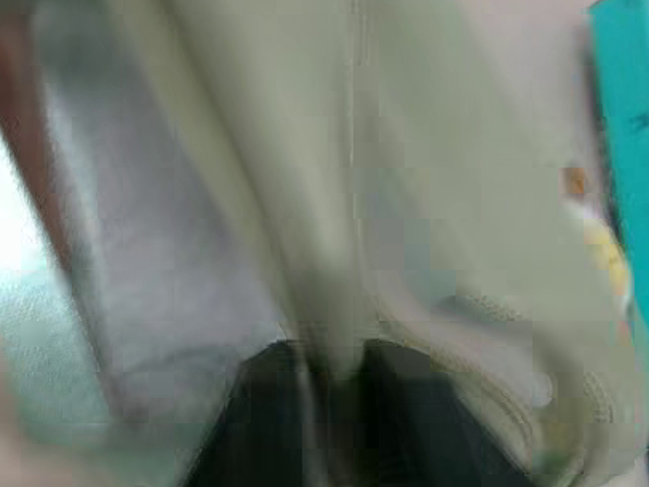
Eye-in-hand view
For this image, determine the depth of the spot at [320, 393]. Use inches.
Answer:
3.4
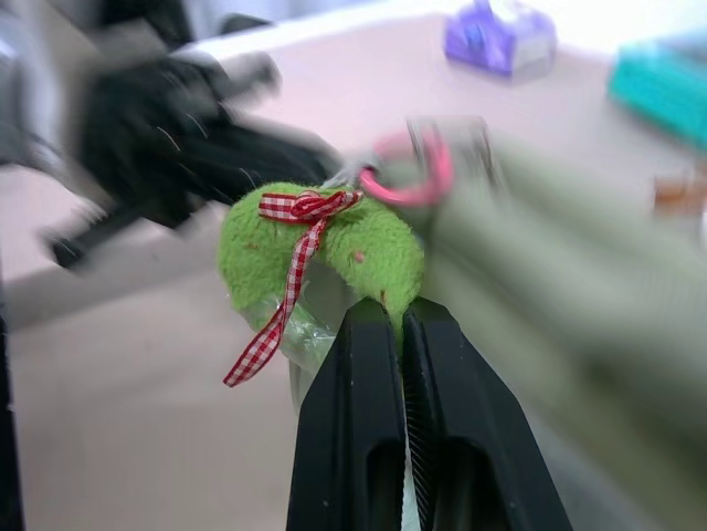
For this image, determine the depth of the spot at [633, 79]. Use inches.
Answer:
17.5
